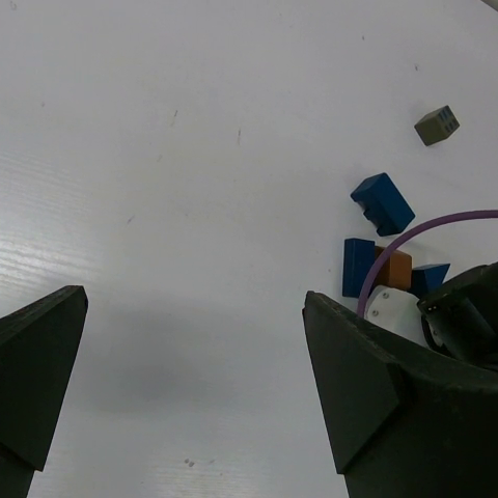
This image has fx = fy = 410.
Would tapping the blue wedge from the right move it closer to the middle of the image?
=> Yes
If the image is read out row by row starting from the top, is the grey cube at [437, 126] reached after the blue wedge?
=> No
